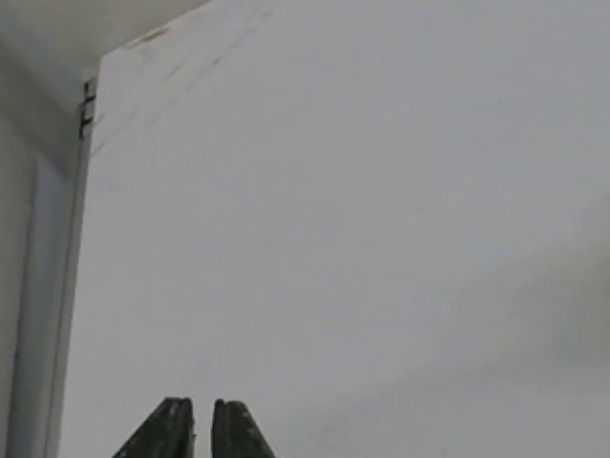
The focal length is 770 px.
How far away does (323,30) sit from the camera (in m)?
0.582

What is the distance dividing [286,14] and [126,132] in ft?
0.501

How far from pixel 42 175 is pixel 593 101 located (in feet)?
1.664

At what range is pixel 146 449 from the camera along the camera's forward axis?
0.110 m

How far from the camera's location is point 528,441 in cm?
34.5

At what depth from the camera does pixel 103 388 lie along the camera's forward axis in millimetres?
469

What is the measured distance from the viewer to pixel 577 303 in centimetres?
37.6

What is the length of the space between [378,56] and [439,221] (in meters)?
0.152

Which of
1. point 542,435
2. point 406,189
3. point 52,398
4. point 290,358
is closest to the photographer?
point 542,435

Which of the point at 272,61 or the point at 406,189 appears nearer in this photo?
the point at 406,189

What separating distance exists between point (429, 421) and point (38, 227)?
459mm

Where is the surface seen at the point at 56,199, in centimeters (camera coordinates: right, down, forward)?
(-23.8, -2.8, 72.5)

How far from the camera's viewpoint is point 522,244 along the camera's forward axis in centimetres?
40.8

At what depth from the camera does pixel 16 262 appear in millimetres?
654

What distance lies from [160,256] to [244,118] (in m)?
0.120

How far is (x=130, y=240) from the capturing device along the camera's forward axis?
0.539 m

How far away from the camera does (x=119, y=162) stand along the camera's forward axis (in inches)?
23.59

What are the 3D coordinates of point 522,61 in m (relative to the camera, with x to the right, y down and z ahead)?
(0.126, -0.096, 0.482)

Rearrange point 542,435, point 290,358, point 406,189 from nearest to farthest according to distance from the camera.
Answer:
point 542,435, point 290,358, point 406,189

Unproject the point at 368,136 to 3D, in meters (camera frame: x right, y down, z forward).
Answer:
(0.039, -0.056, 0.499)

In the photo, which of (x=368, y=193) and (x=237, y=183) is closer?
(x=368, y=193)

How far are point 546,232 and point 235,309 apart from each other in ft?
0.586

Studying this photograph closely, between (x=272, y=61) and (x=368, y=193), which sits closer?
(x=368, y=193)
